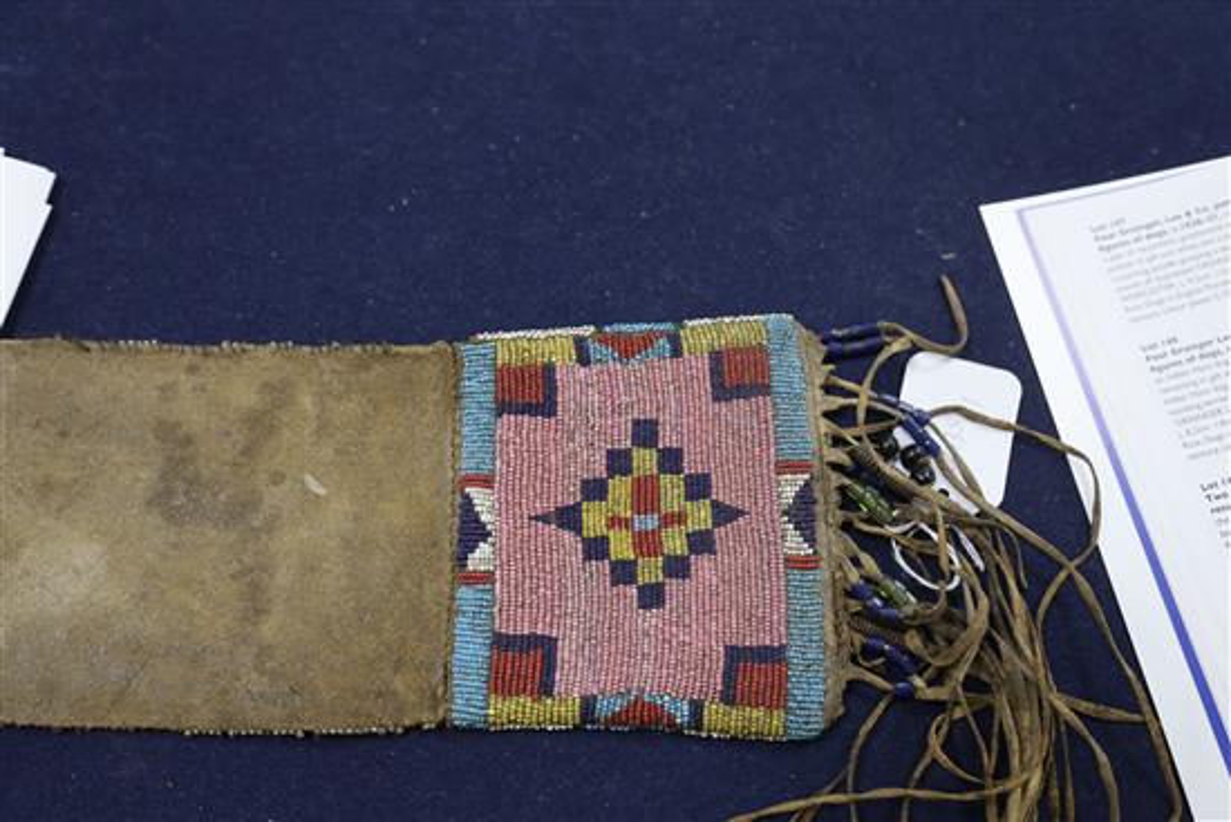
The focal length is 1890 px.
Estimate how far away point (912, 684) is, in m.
0.620
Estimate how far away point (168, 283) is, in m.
0.660
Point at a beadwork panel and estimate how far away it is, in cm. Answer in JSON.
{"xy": [636, 531], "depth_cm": 62.0}
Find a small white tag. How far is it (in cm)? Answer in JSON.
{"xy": [963, 431], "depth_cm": 64.9}
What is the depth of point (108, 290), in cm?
66.0
